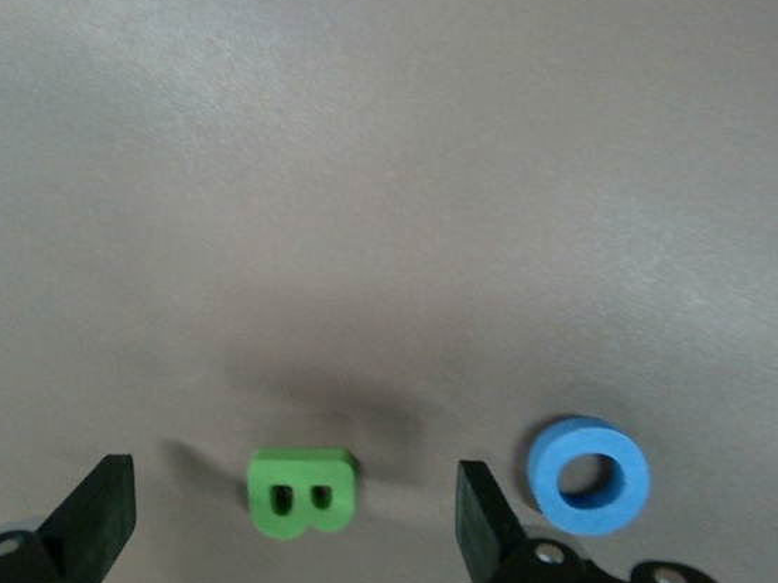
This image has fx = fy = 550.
Operator: How far is the small green letter at (300,487) from the end effector fingertips in mm? Just the number.
Robot: 6
